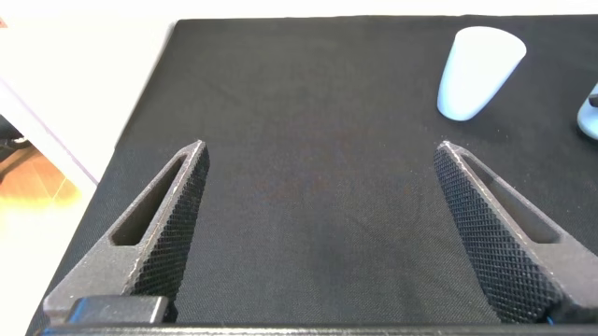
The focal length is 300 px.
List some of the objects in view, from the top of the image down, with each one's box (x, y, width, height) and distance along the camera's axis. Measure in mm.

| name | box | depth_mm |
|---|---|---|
| light blue object | [437, 26, 89, 95] | 343 |
| light blue object | [577, 84, 21, 56] | 383 |

